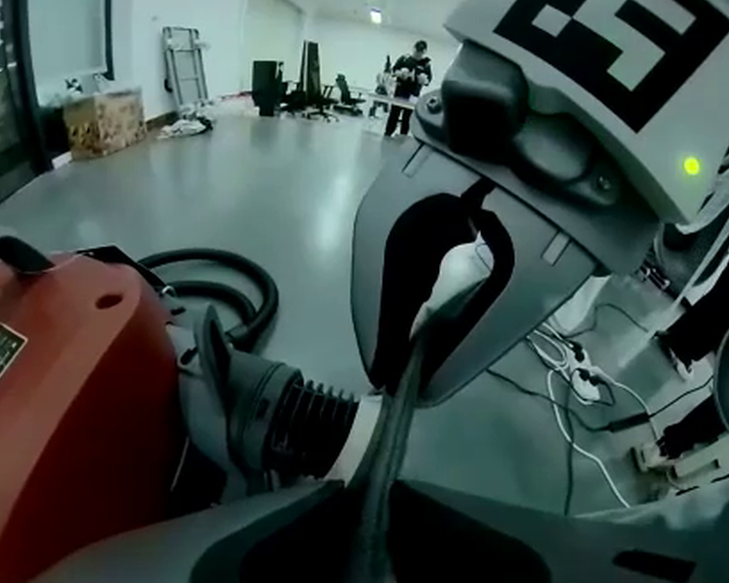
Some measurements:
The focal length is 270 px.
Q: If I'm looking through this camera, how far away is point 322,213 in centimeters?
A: Around 121 cm.
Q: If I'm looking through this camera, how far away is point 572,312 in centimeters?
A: Around 88 cm.
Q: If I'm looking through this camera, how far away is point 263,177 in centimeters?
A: Around 145 cm.
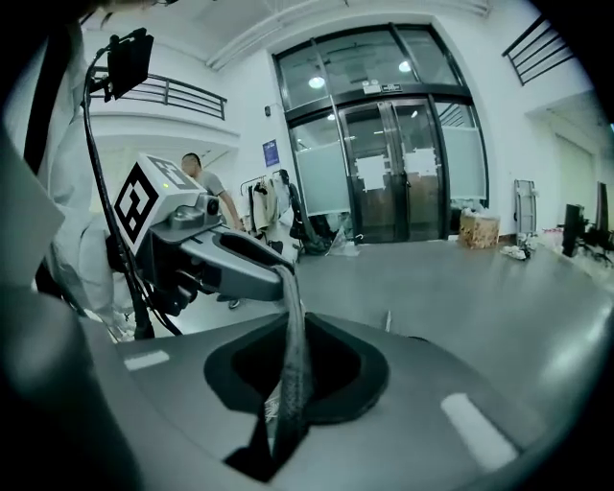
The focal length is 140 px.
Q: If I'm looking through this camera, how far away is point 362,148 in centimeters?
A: Around 213 cm.
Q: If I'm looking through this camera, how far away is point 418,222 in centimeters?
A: Around 219 cm.
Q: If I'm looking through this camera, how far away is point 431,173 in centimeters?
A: Around 184 cm.
